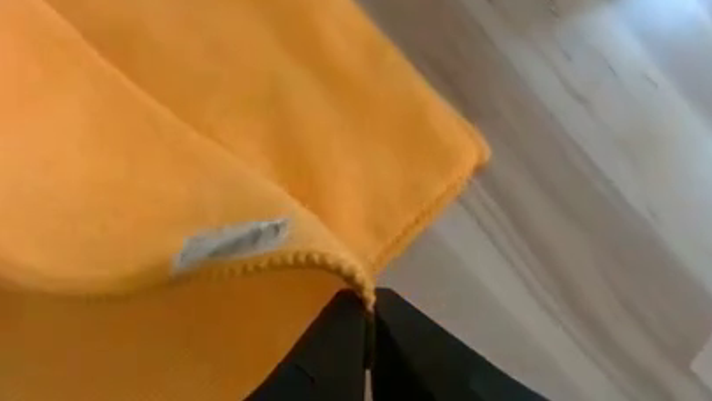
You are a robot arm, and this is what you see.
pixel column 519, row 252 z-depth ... 9.4 inches
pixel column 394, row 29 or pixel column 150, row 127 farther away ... pixel column 394, row 29
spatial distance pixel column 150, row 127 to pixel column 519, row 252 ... 6.0 inches
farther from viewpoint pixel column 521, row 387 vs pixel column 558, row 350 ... pixel column 558, row 350
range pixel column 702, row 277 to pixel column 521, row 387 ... 9.6 inches
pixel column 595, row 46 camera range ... 10.3 inches
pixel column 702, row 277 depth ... 10.6 inches
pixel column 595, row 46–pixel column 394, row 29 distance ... 3.8 inches
